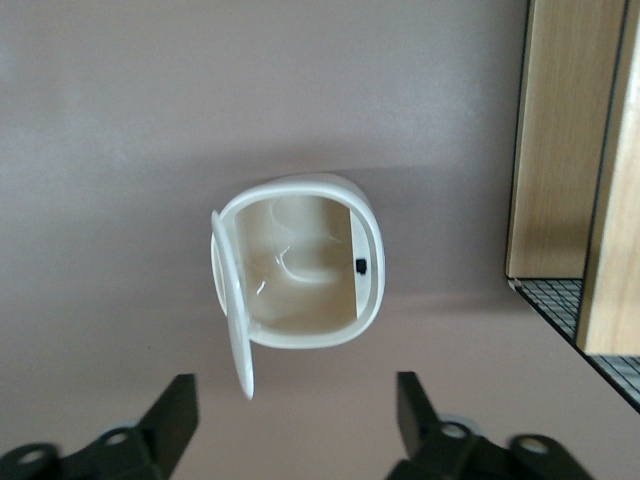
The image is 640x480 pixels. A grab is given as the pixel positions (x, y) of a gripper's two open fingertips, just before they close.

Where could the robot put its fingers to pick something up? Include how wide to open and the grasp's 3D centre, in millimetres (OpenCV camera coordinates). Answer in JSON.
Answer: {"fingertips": [[334, 260], [398, 250]], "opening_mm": 53, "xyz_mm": [34, 12, 317]}

